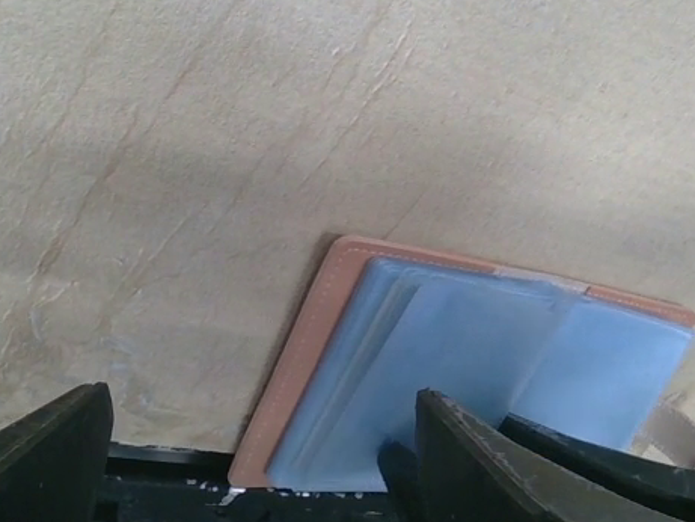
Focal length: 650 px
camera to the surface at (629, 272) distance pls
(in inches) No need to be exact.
~9 in
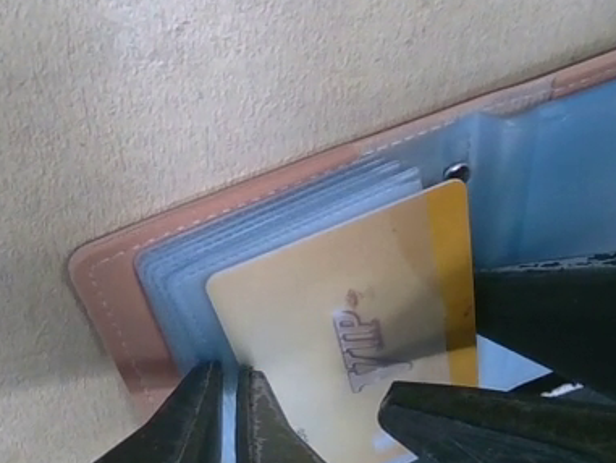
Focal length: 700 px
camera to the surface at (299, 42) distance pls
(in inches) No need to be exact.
~5 in
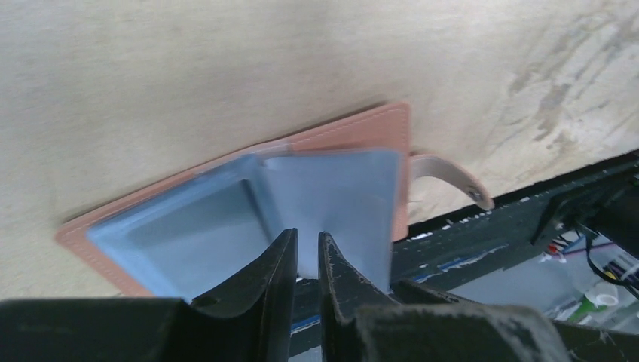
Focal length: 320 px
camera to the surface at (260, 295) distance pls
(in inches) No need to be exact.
~3 in
